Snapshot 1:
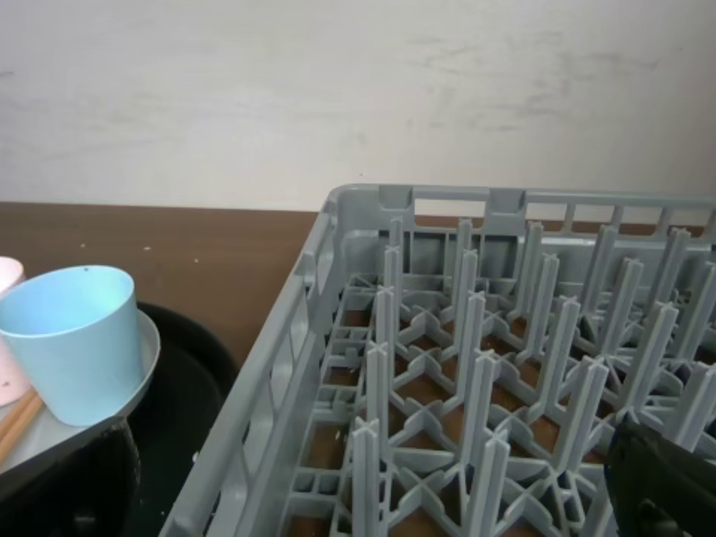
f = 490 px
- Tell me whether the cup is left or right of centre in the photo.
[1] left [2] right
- 1
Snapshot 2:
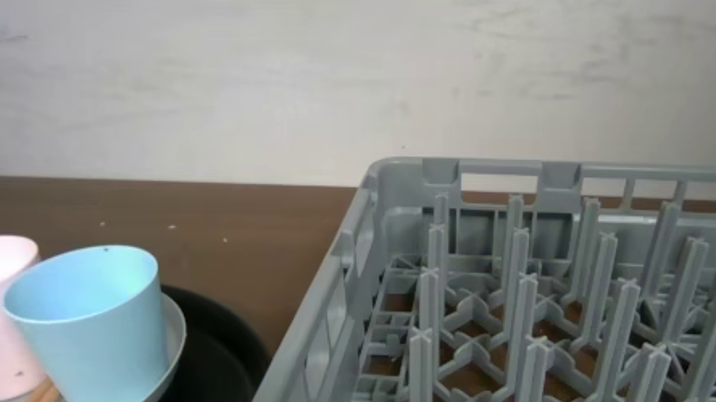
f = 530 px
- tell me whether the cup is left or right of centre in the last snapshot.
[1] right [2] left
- 2
